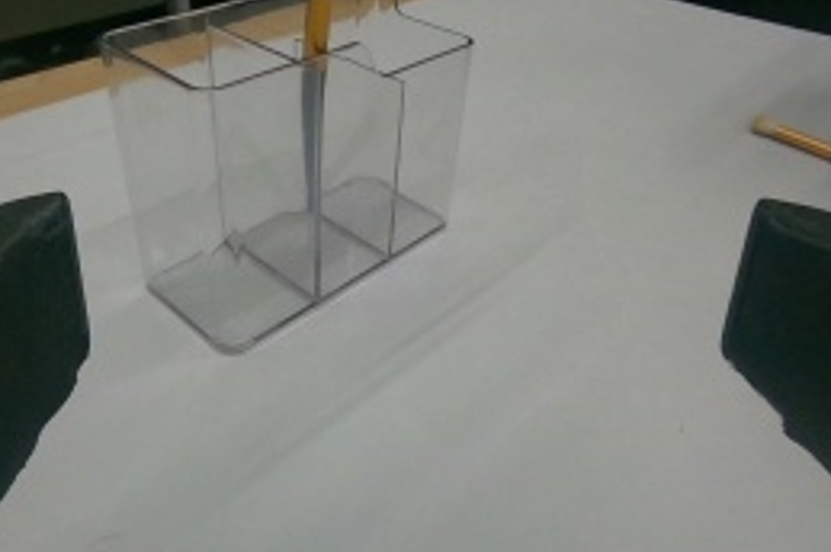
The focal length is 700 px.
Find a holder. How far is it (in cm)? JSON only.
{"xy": [287, 152], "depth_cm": 22.0}
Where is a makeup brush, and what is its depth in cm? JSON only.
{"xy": [768, 126], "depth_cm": 40.3}
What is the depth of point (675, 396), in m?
0.240
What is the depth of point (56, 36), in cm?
207.1
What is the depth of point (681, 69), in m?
0.490
